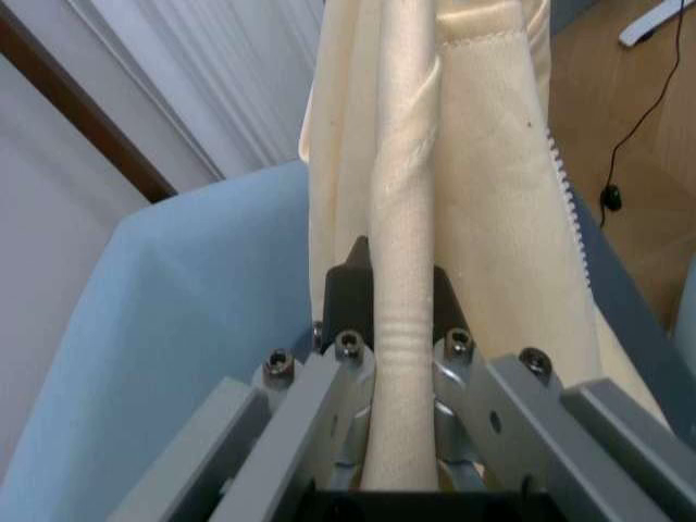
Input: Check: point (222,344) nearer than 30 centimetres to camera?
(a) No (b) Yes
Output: (a) No
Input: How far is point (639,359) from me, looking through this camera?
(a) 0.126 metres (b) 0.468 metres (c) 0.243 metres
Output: (b) 0.468 metres
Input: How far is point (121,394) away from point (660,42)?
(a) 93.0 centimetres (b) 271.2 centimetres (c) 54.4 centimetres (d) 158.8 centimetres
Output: (d) 158.8 centimetres
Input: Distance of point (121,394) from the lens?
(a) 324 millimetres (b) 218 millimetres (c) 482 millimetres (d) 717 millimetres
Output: (c) 482 millimetres
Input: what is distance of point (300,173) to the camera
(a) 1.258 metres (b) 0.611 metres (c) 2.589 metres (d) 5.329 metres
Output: (b) 0.611 metres
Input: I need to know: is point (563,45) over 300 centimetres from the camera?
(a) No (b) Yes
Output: (a) No
